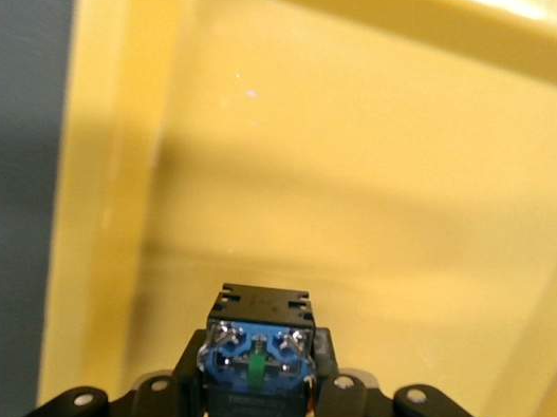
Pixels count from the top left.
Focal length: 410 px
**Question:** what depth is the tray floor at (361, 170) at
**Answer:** 172 mm

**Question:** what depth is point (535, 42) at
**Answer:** 142 mm

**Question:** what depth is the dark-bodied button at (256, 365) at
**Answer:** 126 mm

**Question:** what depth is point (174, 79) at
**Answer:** 153 mm

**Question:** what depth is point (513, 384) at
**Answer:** 212 mm

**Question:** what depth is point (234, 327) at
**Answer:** 128 mm

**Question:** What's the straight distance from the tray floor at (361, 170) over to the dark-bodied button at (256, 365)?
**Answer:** 90 mm

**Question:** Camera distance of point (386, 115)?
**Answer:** 166 mm

